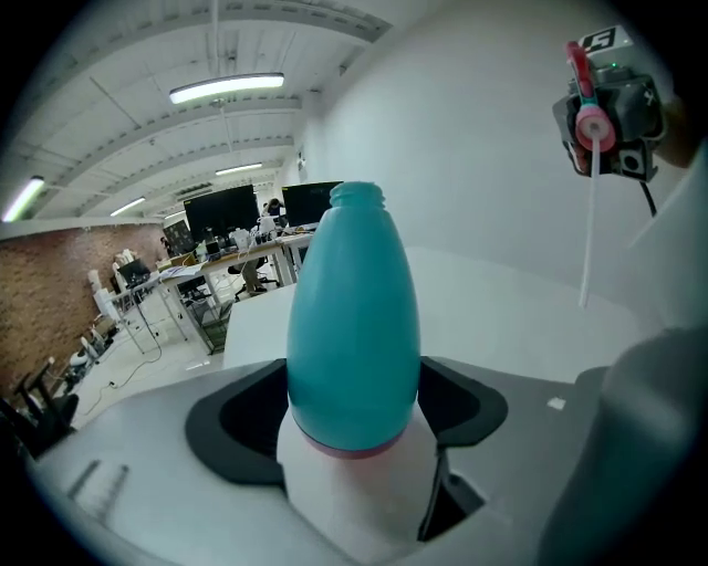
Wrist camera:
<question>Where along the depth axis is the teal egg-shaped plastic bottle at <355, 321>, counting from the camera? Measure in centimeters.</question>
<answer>about 5.8 centimeters</answer>
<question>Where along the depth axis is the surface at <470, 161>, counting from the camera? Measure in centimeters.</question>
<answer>about 77.6 centimeters</answer>
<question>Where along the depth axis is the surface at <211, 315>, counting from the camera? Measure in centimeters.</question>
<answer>about 122.6 centimeters</answer>
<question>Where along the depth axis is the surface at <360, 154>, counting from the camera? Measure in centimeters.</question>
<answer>about 154.3 centimeters</answer>
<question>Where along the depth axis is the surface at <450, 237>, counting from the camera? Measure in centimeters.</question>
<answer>about 109.2 centimeters</answer>
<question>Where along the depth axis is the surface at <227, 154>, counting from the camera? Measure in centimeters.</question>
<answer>about 260.6 centimeters</answer>
